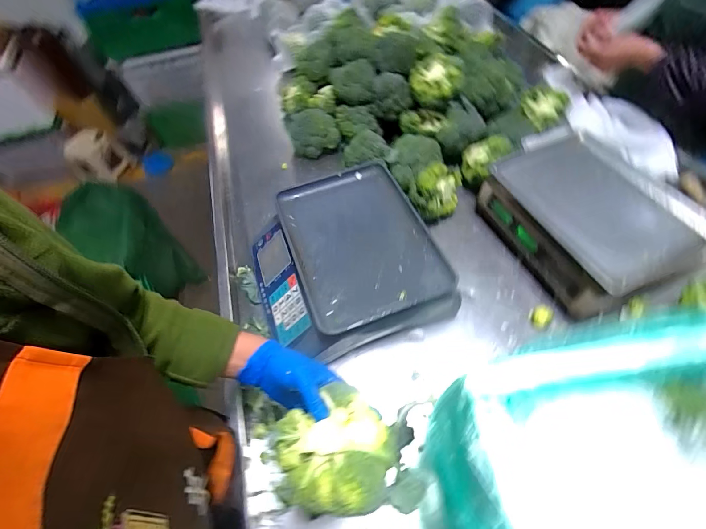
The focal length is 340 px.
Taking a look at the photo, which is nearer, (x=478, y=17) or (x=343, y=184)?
(x=343, y=184)

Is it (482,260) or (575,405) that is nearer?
(575,405)

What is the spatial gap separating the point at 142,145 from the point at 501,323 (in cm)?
236.0

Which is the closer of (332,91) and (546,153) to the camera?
(546,153)

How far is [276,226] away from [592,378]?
561 mm

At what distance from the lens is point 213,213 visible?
0.819 meters

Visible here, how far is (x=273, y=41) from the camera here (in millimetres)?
1252

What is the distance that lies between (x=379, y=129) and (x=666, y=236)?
2.180 ft

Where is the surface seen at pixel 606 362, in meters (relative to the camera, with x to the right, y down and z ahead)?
(0.272, 0.105, 0.364)

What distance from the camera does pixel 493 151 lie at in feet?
2.523

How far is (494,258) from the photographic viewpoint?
0.724 metres

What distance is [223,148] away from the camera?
1021 mm

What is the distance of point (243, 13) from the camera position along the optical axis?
5.066 feet

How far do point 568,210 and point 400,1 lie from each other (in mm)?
984

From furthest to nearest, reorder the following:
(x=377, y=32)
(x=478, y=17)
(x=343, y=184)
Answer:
(x=478, y=17) → (x=377, y=32) → (x=343, y=184)

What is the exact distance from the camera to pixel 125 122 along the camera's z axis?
6.840ft

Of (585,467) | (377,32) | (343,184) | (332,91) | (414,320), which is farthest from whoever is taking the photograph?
(377,32)

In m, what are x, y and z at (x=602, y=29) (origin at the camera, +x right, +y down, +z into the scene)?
(0.624, -0.589, 0.851)

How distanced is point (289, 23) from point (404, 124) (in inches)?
32.65

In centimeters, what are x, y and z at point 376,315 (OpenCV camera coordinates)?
(3.7, 8.0, 53.5)

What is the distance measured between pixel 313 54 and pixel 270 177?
1.309ft

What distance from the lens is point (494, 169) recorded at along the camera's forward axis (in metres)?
0.722

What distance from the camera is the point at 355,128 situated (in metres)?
0.922
